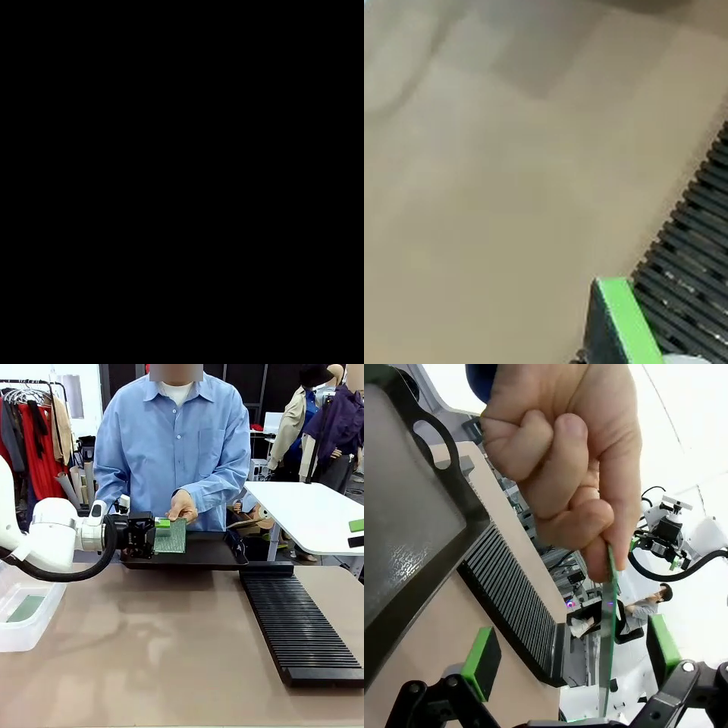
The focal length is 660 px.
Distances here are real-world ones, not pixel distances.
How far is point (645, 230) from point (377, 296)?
272mm

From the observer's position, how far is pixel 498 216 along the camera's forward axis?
557 millimetres

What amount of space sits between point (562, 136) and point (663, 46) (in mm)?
113

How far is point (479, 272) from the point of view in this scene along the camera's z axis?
1.788 ft

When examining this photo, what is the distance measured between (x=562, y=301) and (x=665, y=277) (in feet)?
0.306

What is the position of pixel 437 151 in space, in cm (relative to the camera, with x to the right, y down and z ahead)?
(-10.5, -3.0, 63.2)

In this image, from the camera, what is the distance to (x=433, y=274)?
22.46 inches

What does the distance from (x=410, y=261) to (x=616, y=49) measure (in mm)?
266

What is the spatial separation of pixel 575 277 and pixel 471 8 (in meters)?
0.342

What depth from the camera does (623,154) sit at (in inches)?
20.02

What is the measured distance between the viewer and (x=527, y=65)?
605 mm

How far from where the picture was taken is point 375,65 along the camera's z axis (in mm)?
750

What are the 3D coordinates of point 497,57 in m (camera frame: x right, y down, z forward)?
(-0.047, -0.123, 0.638)

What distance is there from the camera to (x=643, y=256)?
0.466m

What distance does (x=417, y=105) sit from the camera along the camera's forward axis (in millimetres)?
676

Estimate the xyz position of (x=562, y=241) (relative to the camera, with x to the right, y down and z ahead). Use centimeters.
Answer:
(1.4, 4.6, 51.1)

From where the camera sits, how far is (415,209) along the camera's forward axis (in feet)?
2.028
